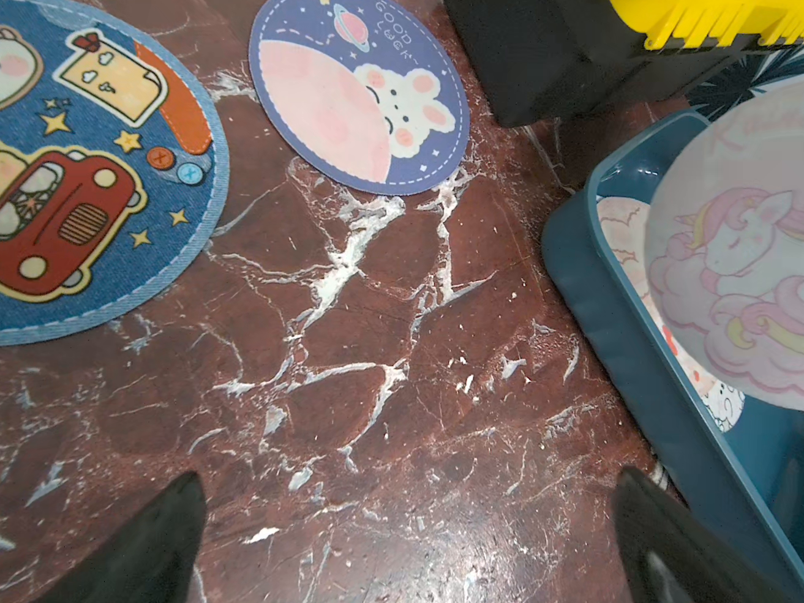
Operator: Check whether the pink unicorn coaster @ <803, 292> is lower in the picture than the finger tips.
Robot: No.
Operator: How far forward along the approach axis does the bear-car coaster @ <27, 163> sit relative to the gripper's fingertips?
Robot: 5.4 in.
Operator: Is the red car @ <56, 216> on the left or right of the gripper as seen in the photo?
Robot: Left.
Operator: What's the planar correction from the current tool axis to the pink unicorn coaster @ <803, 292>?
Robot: Right: 8.4 in, down: 1.2 in.
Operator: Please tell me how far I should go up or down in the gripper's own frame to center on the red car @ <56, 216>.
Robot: Up: 0.4 in.
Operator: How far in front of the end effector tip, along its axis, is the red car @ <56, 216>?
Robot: 4.9 in.
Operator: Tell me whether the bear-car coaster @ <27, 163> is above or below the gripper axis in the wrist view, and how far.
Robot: Up: 1.3 in.
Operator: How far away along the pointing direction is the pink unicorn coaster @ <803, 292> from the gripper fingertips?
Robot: 5.0 in.
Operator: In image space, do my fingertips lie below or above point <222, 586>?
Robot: Above.
